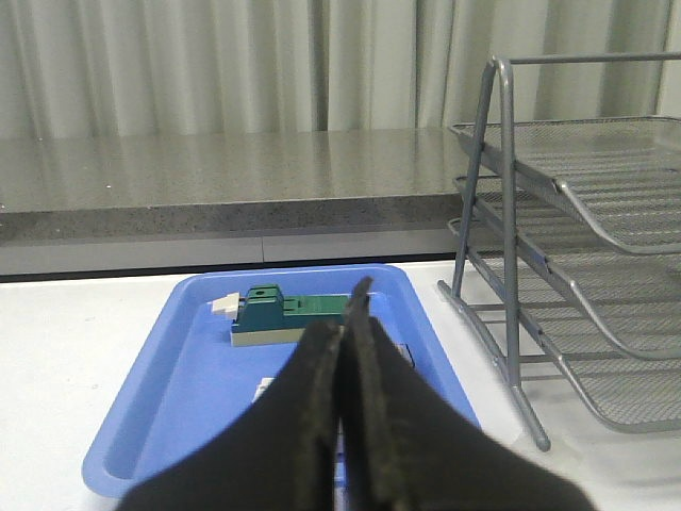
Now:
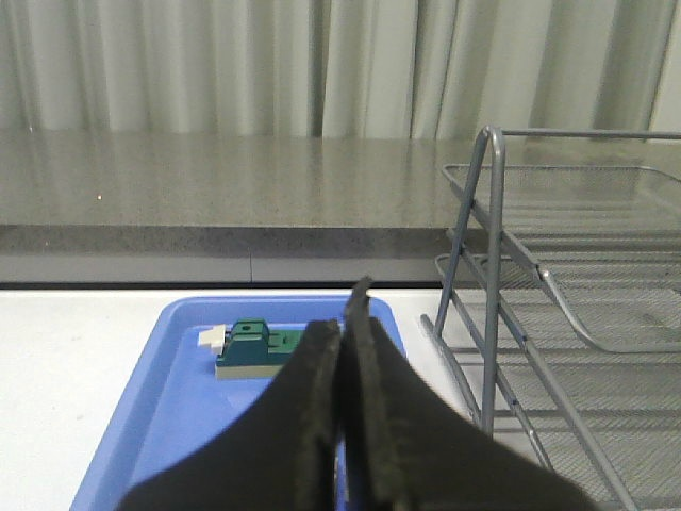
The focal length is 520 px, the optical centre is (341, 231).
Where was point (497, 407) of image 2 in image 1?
[524, 351]
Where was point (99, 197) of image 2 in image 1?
[108, 186]
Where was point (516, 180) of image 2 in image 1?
[526, 135]
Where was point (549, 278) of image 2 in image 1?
[567, 189]
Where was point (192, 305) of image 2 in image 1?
[203, 280]
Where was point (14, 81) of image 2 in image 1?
[22, 94]
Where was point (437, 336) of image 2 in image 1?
[456, 297]
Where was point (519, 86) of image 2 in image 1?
[523, 68]
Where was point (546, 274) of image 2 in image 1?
[563, 185]
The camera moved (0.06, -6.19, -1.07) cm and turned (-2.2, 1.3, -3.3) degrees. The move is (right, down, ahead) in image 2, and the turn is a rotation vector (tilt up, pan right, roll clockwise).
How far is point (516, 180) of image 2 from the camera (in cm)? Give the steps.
Match in image 1: (526, 135)
Lens distortion: small
Corrected for the turn = (526, 135) rotated by (2.2, -1.3, 3.3) degrees = (520, 126)
Shift in y = 126 - 180 = -54 px
Pixels from centre = 126 - 231 = -105 px
Depth = (focal length * move down - pixels from centre * move ahead) / shift = (520 * (-6.19) - (-105) * (-1.07)) / (-54) = (-3218.8 - 112.35) / (-54) = -3331.15 / (-54) = 61.7 cm
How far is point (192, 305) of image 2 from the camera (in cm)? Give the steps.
Match in image 1: (203, 280)
Lens distortion: small
Corrected for the turn = (203, 280) rotated by (2.2, -1.3, 3.3) degrees = (189, 252)
Shift in y = 252 - 305 = -53 px
Pixels from centre = 252 - 231 = 21 px
Depth = (focal length * move down - pixels from centre * move ahead) / shift = (520 * (-6.19) - 21 * (-1.07)) / (-53) = (-3218.8 - (-22.47)) / (-53) = -3196.33 / (-53) = 60.3 cm
